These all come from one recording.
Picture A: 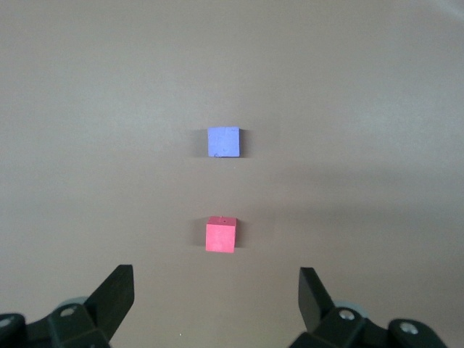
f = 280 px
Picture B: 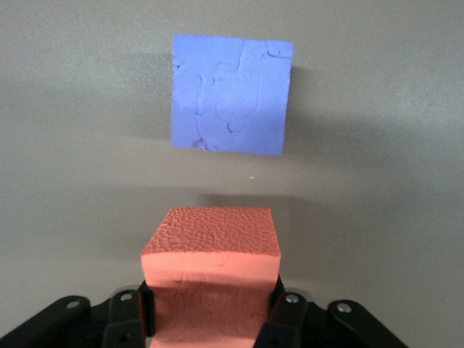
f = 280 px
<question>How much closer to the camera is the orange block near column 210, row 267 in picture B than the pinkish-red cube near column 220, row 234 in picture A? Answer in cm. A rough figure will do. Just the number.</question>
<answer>47</answer>
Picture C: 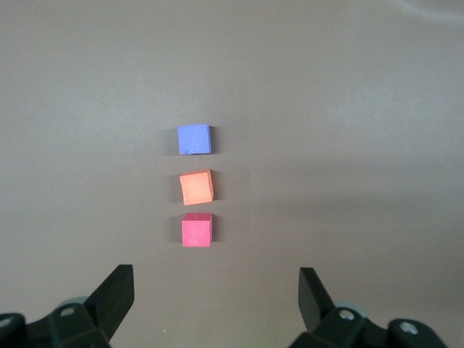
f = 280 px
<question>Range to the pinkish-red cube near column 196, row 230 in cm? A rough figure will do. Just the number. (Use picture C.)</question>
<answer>60</answer>
